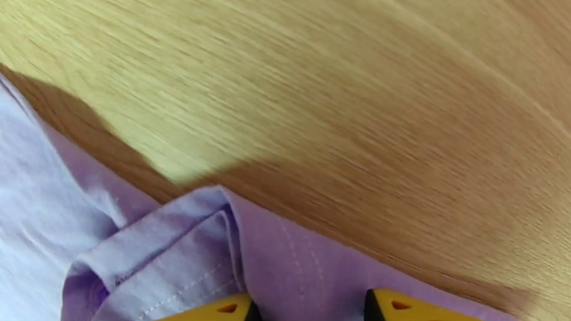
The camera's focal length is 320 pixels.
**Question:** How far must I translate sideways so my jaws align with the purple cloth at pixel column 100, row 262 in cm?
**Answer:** left 7 cm

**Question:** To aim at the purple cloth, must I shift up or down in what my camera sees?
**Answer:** up

